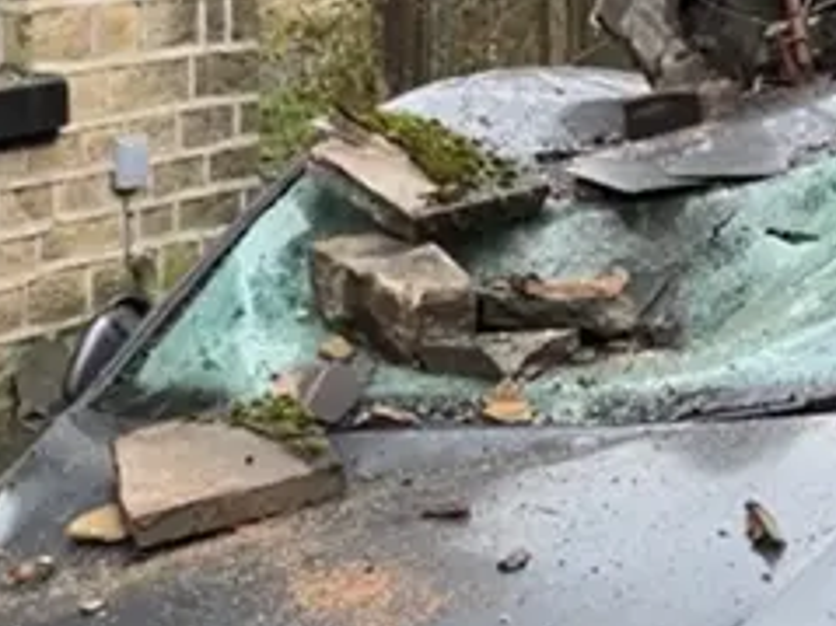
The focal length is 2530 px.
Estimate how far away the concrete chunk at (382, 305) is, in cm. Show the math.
Opposite edges: (312, 297), (476, 297)
Real size ~ 30.3 cm
Size in the image = 476 - 312 = 164 px
Distance = focal length * real size / size in the image = 2530 * 30.3 / 164 = 467.4 cm
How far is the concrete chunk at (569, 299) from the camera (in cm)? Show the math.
Opposite edges: (479, 312), (634, 301)
Real size ~ 28.3 cm
Size in the image = sqrt((634 - 479)**2 + (312 - 301)**2) = 155 px
Distance = focal length * real size / size in the image = 2530 * 28.3 / 155 = 461.9 cm
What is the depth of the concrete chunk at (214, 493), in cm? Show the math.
Opposite edges: (116, 498), (327, 442)
Real size ~ 35.8 cm
Size in the image = sqrt((327 - 116)**2 + (498 - 442)**2) = 218 px
Distance = focal length * real size / size in the image = 2530 * 35.8 / 218 = 415.5 cm
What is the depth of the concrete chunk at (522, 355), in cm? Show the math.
Opposite edges: (478, 344), (581, 339)
Real size ~ 18.3 cm
Size in the image = sqrt((581 - 478)**2 + (344 - 339)**2) = 103 px
Distance = focal length * real size / size in the image = 2530 * 18.3 / 103 = 449.5 cm
